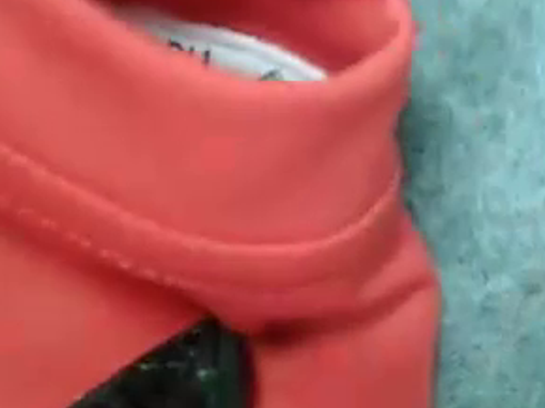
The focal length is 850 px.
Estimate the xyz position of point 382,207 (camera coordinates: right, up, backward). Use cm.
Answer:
(1.5, -0.1, -11.4)

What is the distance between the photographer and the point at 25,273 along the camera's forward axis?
12.9 centimetres

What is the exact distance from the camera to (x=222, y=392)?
0.121m

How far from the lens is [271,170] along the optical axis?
4.39 inches

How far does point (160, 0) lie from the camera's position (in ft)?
0.388

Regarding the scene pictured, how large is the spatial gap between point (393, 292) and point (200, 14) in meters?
0.048

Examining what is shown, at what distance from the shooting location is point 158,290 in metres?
0.127

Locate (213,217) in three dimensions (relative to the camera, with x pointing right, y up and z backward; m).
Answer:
(-0.008, -0.002, -0.116)

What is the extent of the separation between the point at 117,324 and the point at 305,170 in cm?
4.0

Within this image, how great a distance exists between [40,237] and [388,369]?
0.055 metres

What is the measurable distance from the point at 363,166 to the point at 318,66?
0.017 meters

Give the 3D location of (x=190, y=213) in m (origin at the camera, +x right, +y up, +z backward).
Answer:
(-0.011, -0.001, -0.117)

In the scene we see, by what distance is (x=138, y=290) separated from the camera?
0.418ft

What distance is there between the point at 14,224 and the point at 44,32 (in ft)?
0.096

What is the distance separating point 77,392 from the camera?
0.432 feet

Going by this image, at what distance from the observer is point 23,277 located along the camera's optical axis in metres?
0.130

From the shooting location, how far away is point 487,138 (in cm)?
12.5

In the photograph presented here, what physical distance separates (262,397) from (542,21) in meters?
0.068
